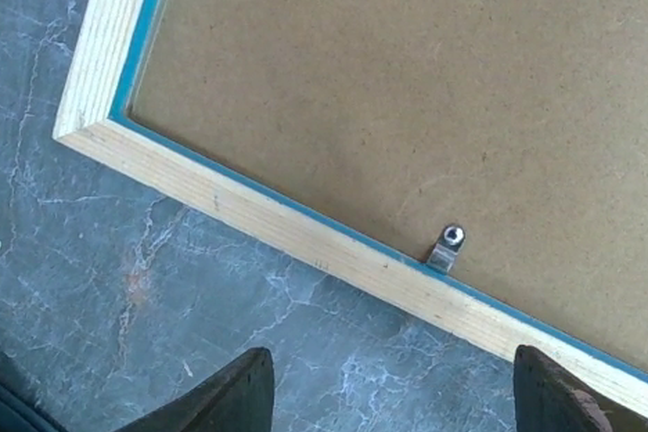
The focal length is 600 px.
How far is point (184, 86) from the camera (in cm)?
19.6
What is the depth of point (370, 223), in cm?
20.4
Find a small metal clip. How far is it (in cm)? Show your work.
Pixel: (443, 251)
Opposite edges: (436, 269), (458, 225)
Span in pixels = sqrt((458 - 436)**2 + (269 - 225)**2) = 49 px
True span ~ 1.6 cm
Depth = focal length * true span / span in pixels = 600 * 1.6 / 49 = 19.6 cm
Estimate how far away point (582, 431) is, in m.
0.094
